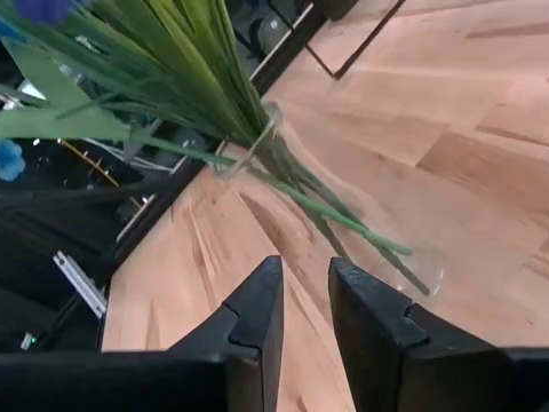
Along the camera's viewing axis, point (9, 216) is 63.8 centimeters out.
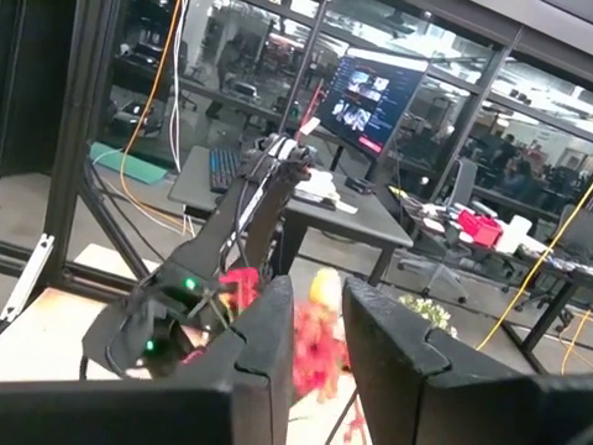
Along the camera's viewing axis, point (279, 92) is 351.9 centimeters out.
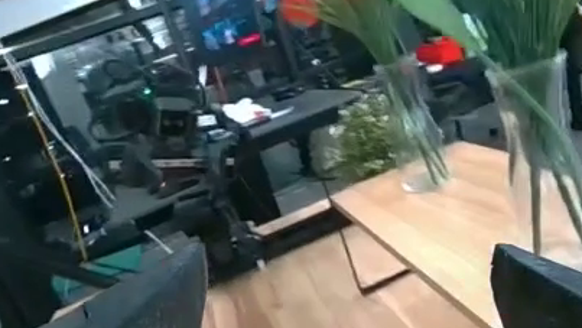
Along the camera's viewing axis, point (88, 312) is 7.3 centimeters out.
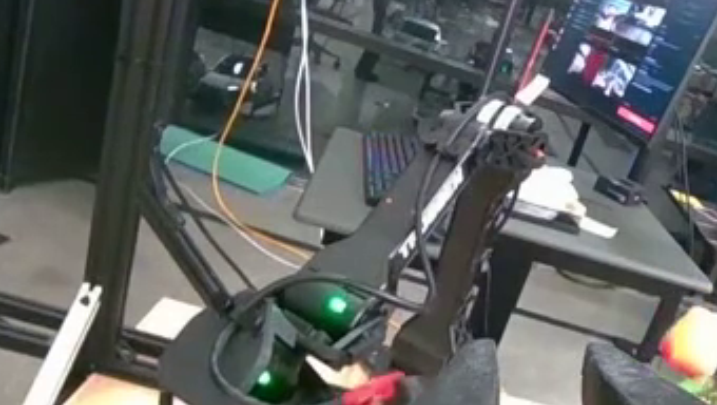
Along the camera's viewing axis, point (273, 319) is 44.4 centimeters out.
